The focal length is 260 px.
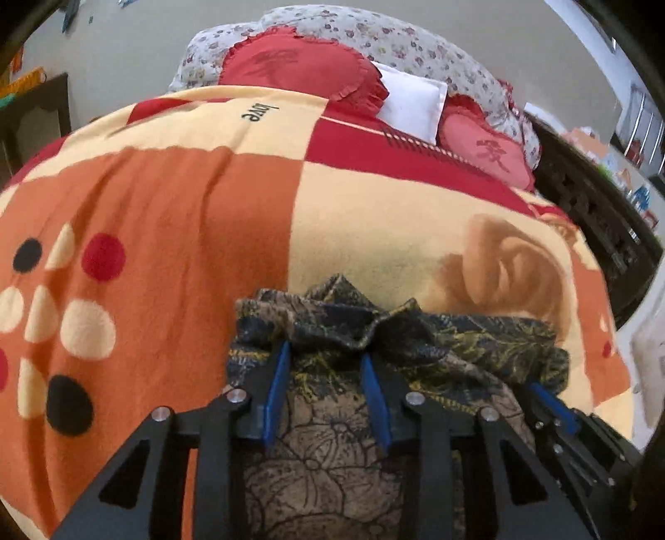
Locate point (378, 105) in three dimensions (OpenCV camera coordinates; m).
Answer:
(0.120, -0.380, 0.435)

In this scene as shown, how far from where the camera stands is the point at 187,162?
133mm

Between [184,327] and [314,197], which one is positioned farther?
[314,197]

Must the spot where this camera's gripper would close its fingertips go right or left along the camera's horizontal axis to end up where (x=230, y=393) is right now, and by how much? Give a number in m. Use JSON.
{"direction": "left", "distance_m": 0.030}

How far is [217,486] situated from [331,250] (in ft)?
0.359

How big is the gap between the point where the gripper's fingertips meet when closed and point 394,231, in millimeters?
76

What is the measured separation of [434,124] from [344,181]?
0.617 metres

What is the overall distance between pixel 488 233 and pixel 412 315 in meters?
0.101

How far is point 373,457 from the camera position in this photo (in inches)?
3.19

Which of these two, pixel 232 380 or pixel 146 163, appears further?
pixel 146 163

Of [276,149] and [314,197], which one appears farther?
[276,149]

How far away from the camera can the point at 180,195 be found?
0.121 metres

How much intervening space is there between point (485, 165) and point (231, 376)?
76.0cm

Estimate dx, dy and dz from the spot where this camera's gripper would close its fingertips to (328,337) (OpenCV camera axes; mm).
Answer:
(3, -14, -32)

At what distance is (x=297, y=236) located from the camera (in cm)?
12.4

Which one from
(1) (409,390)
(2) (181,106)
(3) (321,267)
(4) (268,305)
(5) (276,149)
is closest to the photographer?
(1) (409,390)

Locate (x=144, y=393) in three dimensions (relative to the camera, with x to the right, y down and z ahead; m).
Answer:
(-0.076, 0.047, 0.083)

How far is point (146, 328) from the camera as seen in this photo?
0.095m

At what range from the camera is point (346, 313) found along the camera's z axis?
102 mm

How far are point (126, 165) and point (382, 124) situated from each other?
0.304 metres

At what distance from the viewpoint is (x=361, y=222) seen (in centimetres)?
13.3

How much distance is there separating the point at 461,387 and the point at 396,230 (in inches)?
3.51

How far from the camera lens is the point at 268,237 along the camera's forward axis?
0.399 feet

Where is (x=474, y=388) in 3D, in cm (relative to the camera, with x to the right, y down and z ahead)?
(7.2, 4.9, 9.7)

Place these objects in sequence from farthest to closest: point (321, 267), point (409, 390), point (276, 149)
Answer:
point (276, 149) > point (321, 267) > point (409, 390)

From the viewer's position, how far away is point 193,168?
13.1 centimetres

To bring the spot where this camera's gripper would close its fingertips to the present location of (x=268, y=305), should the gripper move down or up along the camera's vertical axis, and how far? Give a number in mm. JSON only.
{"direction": "up", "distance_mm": 26}
